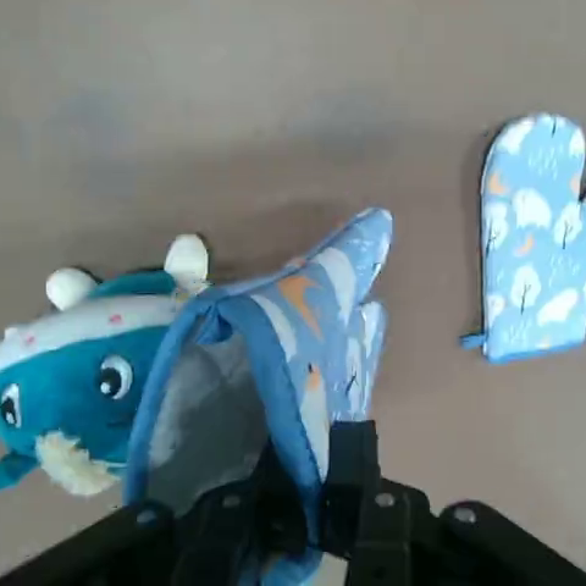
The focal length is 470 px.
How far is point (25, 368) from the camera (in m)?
0.273
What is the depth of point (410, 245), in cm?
47.4
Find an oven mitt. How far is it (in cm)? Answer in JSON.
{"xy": [548, 235], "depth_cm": 48.8}
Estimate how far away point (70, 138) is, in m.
0.369
